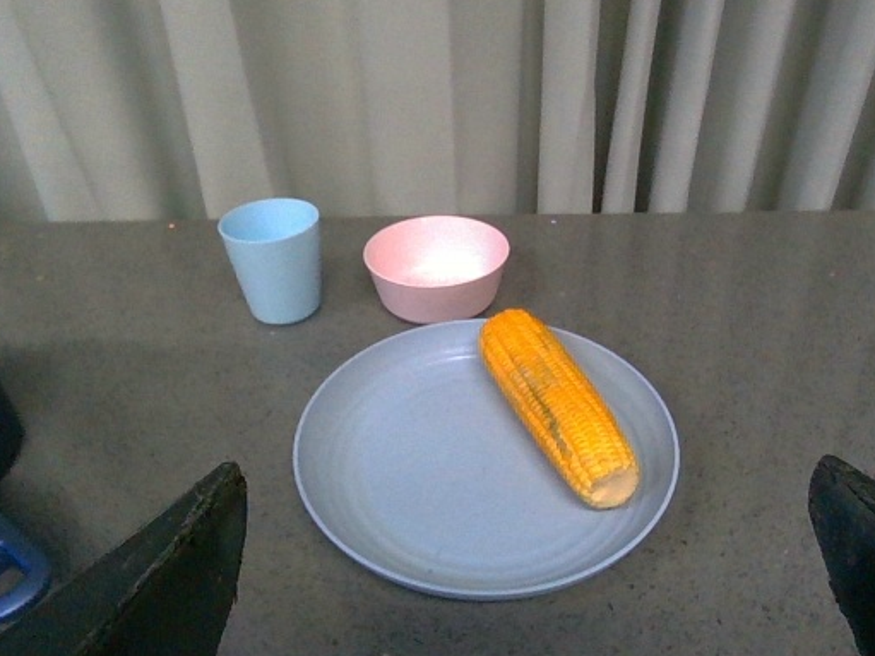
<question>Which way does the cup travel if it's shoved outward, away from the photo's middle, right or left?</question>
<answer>left</answer>
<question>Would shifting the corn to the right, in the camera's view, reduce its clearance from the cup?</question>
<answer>no</answer>
